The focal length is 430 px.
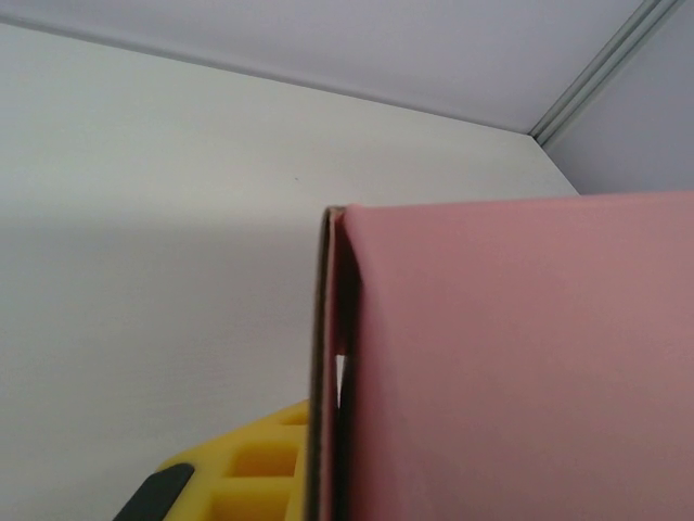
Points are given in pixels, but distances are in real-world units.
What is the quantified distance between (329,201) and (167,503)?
368 mm

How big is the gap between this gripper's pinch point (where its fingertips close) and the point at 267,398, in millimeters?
188

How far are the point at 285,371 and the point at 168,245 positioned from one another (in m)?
0.124

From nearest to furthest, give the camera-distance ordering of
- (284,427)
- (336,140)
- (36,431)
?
1. (284,427)
2. (36,431)
3. (336,140)

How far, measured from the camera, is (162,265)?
0.294 m

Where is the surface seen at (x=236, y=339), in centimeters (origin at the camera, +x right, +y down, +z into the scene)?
(-7.1, 5.2, 28.3)

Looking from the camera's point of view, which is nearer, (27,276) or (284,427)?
(284,427)

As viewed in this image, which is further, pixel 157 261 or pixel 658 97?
pixel 658 97

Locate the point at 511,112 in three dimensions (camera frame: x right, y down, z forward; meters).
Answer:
(0.305, -0.269, 0.768)

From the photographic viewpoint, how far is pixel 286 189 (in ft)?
1.305

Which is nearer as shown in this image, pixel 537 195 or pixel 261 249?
pixel 261 249

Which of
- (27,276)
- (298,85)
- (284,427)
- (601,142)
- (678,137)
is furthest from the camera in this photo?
(601,142)

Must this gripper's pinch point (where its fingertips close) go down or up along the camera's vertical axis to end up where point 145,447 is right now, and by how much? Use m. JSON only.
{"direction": "down", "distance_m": 0.064}

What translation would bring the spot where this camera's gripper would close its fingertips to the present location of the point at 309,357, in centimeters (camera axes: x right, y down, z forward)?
(-2.6, 3.4, 20.6)

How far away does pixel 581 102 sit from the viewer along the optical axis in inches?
29.68

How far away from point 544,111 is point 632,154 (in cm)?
17.9

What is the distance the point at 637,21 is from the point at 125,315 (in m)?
0.828

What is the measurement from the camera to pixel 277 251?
0.346m

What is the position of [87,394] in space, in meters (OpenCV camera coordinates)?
(-0.138, 0.072, 0.227)

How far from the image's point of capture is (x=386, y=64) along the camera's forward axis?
0.602 m

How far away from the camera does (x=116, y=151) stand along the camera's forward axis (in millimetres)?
339

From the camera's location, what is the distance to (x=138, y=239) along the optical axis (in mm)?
298

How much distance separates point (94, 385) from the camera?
0.231 metres

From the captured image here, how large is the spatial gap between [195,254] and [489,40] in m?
0.552

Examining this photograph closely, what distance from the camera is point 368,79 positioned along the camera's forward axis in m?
0.605

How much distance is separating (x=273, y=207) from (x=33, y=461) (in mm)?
241

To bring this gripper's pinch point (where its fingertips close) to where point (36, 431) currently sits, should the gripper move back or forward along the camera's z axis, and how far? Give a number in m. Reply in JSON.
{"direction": "forward", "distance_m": 0.115}
